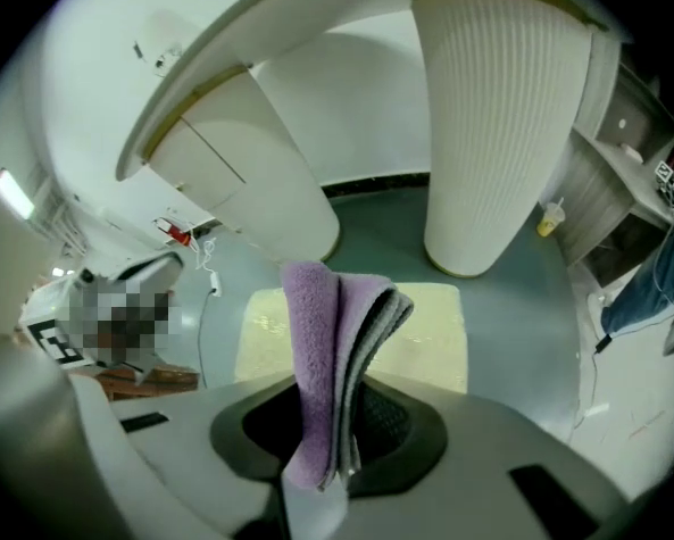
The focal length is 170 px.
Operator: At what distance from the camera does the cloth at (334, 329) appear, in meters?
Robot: Somewhere near 0.078 m.
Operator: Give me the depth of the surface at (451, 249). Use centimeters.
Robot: 47.8 cm from the camera.
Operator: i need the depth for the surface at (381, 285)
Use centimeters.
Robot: I'd say 8.2 cm.
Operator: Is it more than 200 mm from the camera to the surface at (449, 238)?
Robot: Yes.
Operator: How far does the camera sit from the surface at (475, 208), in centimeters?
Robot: The depth is 32.1 cm.
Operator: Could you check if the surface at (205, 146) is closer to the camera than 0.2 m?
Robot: No.
